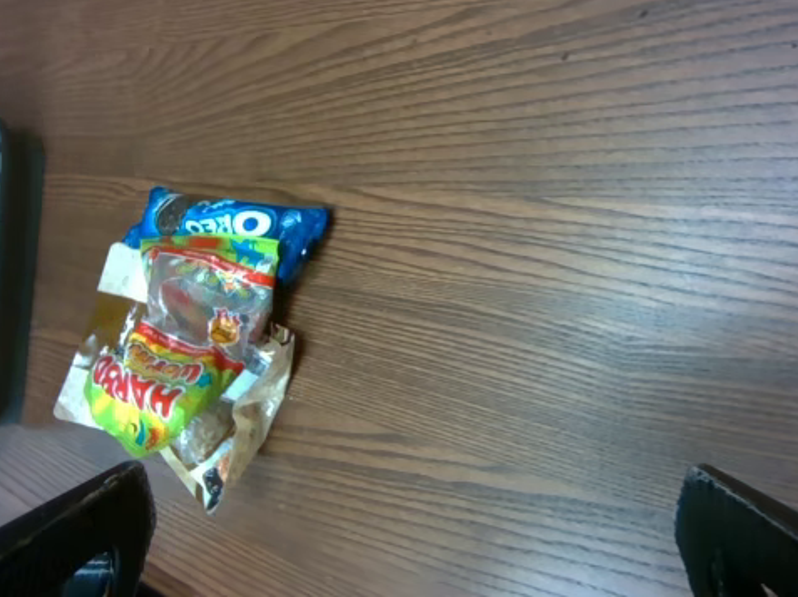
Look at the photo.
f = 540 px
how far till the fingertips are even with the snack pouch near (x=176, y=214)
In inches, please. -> Close to 13.4 inches.
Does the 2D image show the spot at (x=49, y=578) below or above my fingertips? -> In the 2D image, the spot at (x=49, y=578) is below the fingertips.
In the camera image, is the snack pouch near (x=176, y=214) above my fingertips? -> Yes.
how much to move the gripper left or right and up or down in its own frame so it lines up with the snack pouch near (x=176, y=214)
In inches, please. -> Move 7.4 inches to the left and 1.9 inches down.
